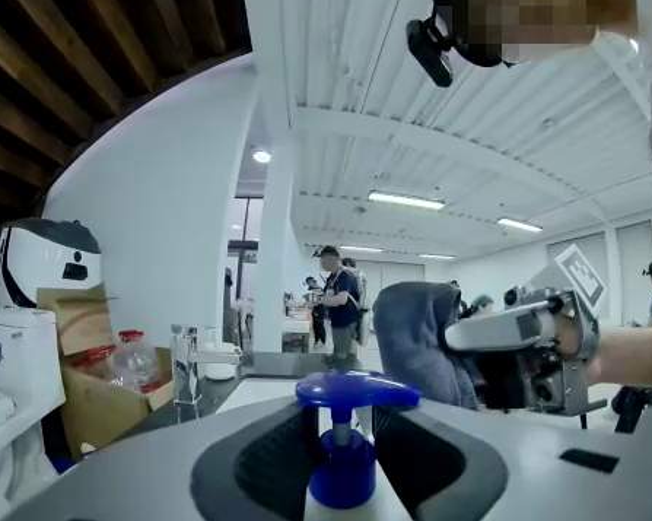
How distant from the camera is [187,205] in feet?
3.87

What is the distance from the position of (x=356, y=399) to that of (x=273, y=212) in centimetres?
215.6

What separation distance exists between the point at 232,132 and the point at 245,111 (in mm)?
191

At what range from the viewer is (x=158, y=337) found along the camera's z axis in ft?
3.38

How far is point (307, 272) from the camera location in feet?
16.02

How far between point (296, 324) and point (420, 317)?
7.934 feet

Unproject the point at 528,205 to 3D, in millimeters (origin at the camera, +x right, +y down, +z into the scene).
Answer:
(3585, -1112, 3026)

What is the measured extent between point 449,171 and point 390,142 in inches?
48.30

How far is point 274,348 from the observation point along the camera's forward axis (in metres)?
1.89

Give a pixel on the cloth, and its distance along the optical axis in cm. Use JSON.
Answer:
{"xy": [414, 340], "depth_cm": 15.8}

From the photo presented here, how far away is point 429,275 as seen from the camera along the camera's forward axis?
514.5 centimetres

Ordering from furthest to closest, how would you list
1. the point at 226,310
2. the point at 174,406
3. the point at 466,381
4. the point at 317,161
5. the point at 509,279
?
1. the point at 509,279
2. the point at 317,161
3. the point at 226,310
4. the point at 174,406
5. the point at 466,381

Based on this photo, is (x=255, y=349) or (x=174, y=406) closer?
(x=174, y=406)

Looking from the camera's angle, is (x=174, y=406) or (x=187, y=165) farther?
(x=187, y=165)

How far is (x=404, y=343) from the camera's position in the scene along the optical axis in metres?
0.16

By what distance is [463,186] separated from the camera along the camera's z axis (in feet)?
9.97

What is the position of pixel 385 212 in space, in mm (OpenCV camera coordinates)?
(1113, -924, 4046)

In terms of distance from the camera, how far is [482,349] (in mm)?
137
